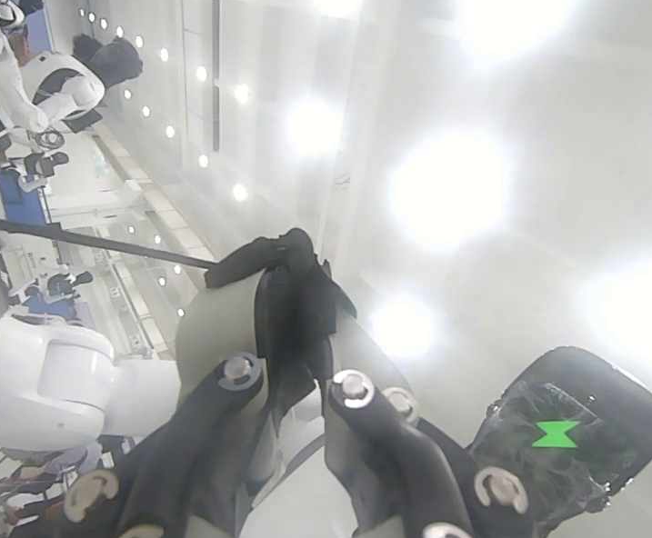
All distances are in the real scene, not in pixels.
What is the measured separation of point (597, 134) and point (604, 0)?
3.400 feet

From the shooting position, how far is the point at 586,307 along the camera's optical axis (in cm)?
410.8

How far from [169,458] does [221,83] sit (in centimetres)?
765.3

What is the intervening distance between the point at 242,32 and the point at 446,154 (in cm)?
379.5

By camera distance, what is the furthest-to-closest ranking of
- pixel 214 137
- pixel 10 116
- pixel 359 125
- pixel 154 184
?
1. pixel 154 184
2. pixel 214 137
3. pixel 359 125
4. pixel 10 116

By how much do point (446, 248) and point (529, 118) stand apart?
5.191ft

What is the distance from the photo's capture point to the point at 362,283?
5921 millimetres

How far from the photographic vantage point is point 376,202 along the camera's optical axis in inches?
213.79

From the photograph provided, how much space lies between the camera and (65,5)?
24.278 ft

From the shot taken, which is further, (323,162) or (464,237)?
(323,162)

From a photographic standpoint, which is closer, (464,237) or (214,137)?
(464,237)

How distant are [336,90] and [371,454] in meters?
5.802

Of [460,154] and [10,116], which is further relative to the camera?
[460,154]

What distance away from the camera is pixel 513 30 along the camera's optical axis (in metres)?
3.958

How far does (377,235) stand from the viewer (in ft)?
18.230

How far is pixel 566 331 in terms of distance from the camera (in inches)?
168.24

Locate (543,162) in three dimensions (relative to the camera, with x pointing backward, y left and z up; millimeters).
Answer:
(-4025, -2051, 1007)

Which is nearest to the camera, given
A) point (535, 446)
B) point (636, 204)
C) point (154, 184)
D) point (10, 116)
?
point (535, 446)

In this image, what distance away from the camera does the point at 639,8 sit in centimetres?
336.3

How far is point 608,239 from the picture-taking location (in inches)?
151.27

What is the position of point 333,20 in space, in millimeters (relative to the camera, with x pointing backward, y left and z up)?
(-5187, -65, 3083)

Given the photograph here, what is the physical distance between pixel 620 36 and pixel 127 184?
742.3cm

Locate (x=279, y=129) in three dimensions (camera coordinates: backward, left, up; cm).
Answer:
(-616.6, 72.8, 209.2)
